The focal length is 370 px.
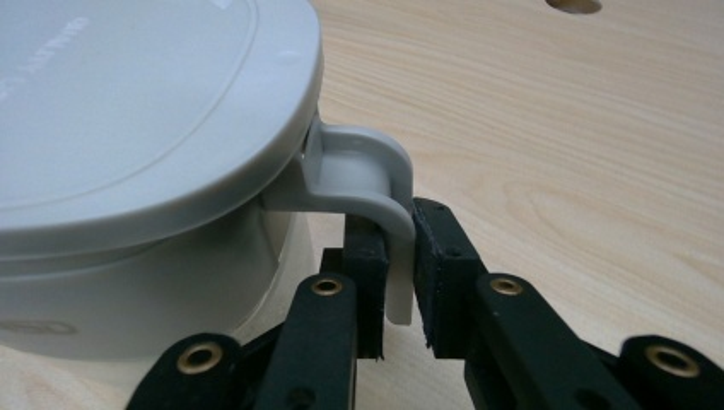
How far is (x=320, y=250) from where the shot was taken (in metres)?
0.174

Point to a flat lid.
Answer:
(128,103)

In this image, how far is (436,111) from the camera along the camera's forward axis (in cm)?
23.9

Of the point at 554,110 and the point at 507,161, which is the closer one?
the point at 507,161

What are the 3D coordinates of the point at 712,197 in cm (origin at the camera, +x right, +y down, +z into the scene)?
(18.3, -0.4, 19.2)

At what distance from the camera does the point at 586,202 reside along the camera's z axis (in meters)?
0.190

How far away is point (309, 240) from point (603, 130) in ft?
0.630

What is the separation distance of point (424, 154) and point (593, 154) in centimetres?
9.8

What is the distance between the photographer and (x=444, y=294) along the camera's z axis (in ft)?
0.252

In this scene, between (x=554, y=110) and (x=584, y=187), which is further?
(x=554, y=110)

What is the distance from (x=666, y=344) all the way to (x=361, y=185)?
0.062m

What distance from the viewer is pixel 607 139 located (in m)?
0.221

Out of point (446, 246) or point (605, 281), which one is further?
point (605, 281)

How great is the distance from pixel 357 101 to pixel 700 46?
0.278 m

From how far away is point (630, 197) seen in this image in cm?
19.2

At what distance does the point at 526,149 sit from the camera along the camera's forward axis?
21.6cm

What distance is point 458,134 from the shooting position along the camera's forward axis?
0.225m

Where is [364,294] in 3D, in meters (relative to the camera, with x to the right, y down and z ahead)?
(0.001, 0.019, 0.077)
